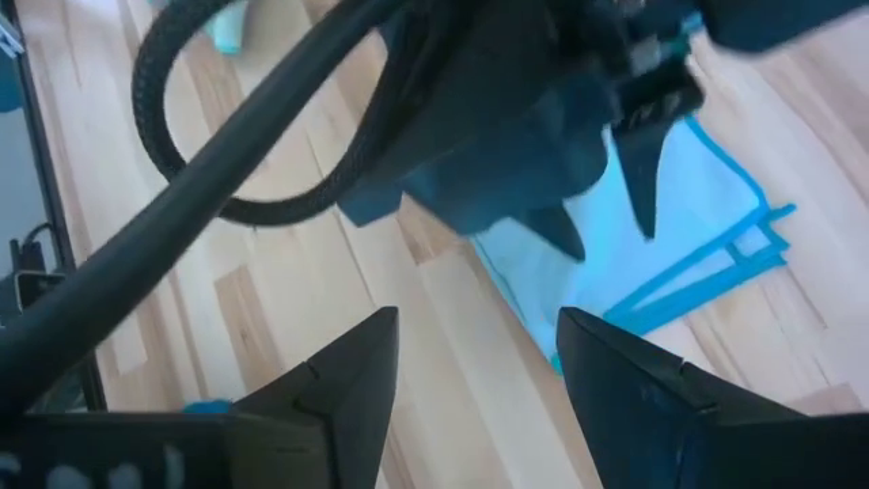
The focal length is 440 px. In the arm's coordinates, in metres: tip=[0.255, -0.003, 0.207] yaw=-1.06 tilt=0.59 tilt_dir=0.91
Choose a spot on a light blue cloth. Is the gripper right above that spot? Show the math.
Light blue cloth: pixel (644, 280)
Spot straight below the gripper: (529, 326)
Error right in the picture ~ 0.080 m
Error up in the picture ~ 0.032 m
Picture right, in the arm's axes = (cos(yaw), sin(yaw)) = (cos(-1.06), sin(-1.06)) = (0.489, -0.872)
Picture up, in the arm's axes = (-sin(yaw), cos(yaw)) = (0.872, 0.489)
Move = error right * picture right + error up * picture up = 0.080 * (0.489, -0.872) + 0.032 * (0.872, 0.489) = (0.067, -0.054) m
Target = tip + move = (0.255, -0.003) + (0.067, -0.054) = (0.322, -0.057) m
Length of the move = sqrt(0.067**2 + (-0.054)**2) = 0.086 m
Lined up (within 0.02 m)? 0.086 >= 0.02, so no
